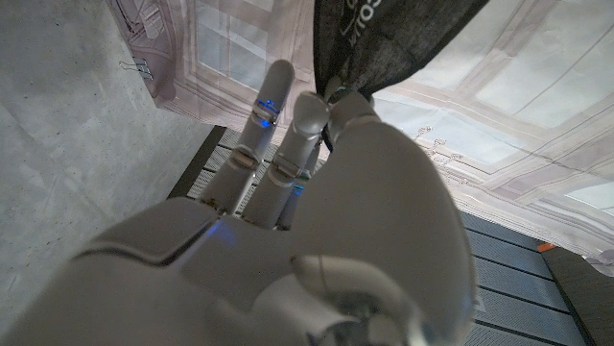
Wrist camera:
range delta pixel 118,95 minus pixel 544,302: -77 cm
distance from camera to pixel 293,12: 37 cm
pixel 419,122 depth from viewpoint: 44 cm
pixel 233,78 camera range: 47 cm
